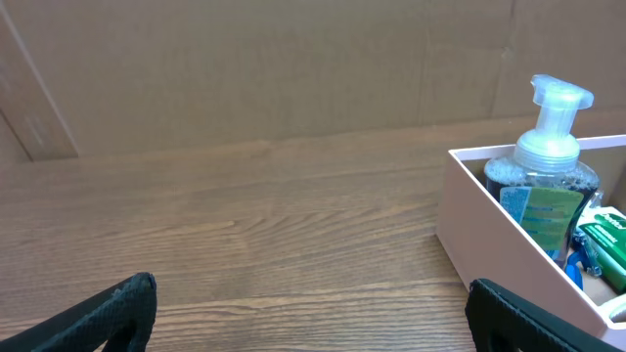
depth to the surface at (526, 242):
7.5 inches.
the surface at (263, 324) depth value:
10.7 inches.
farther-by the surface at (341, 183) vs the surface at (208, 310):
6.7 inches.
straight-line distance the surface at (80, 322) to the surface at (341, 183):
15.8 inches.
